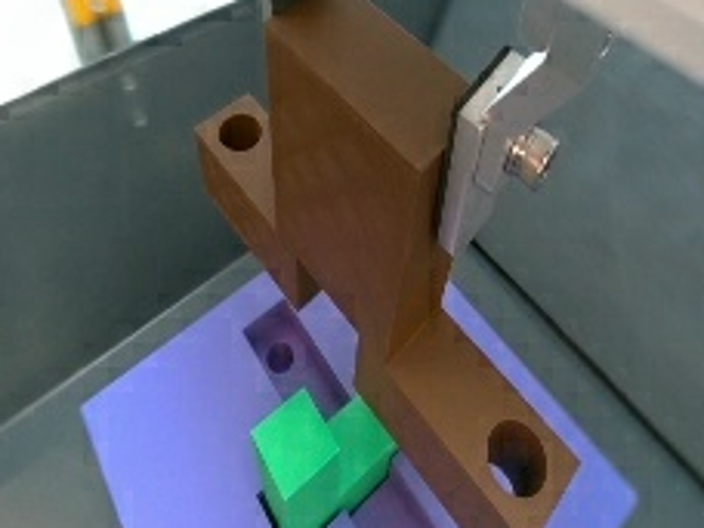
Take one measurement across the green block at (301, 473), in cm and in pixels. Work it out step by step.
Actual span ≈ 5.7 cm
Endpoints: (273, 416), (325, 521)
Span in the image = √((325 - 273)² + (521 - 416)²) = 117 px
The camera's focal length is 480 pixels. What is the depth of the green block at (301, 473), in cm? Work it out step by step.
Distance from the camera = focal length × actual span / span in the image = 480 × 5.7 / 117 = 23.4 cm
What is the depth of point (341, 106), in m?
0.126
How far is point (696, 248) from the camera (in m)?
0.330
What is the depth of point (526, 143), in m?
0.108
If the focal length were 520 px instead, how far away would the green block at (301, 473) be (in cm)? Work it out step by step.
Distance from the camera = focal length × actual span / span in the image = 520 × 5.7 / 117 = 25.3 cm
